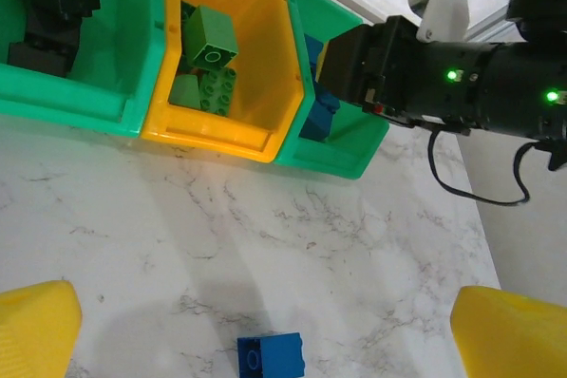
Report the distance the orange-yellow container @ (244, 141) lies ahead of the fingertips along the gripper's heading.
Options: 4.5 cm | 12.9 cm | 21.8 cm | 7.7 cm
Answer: 21.8 cm
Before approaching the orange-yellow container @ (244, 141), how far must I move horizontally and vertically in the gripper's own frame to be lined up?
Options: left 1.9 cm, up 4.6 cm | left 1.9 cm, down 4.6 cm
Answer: left 1.9 cm, down 4.6 cm
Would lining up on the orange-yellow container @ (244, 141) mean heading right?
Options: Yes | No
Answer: No
